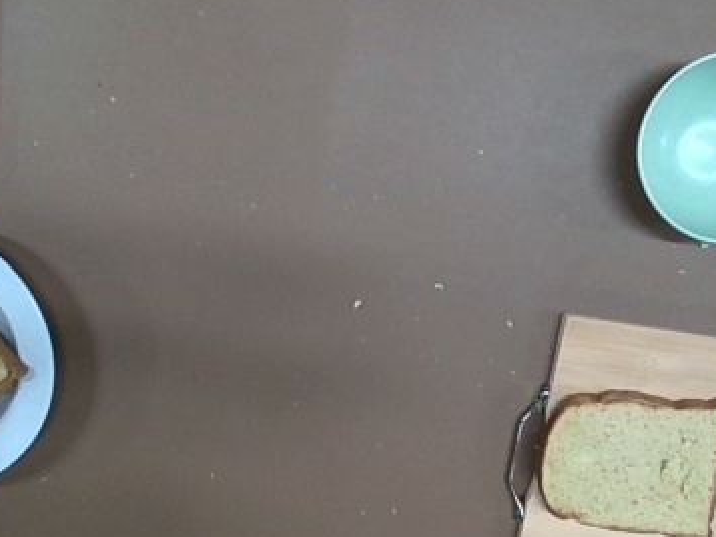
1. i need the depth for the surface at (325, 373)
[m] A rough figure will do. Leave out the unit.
0.63
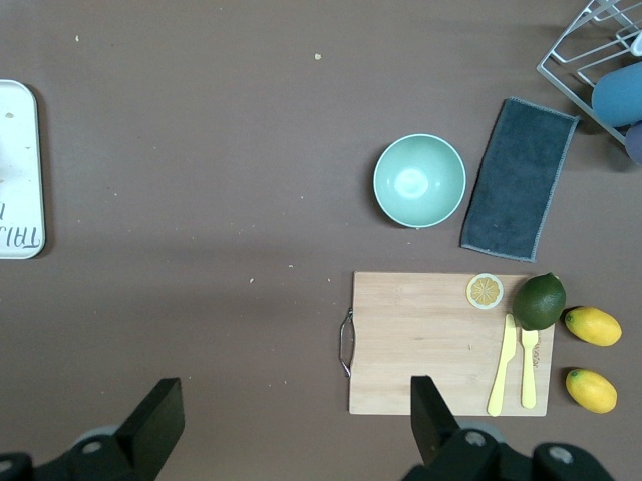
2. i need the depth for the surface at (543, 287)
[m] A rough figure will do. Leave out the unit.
0.56
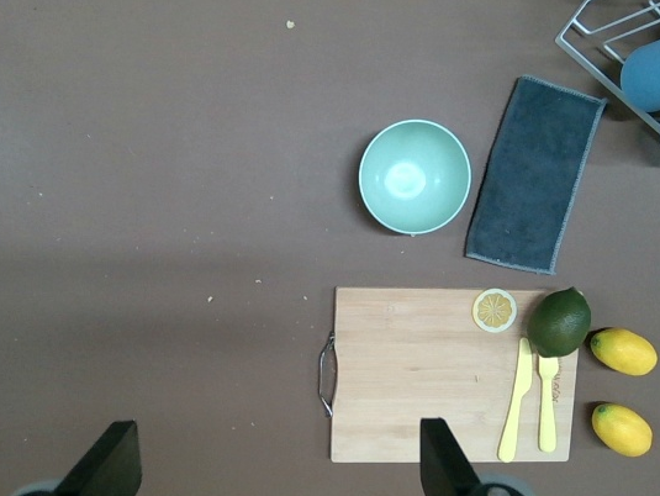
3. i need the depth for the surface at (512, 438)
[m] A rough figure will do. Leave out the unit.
0.65
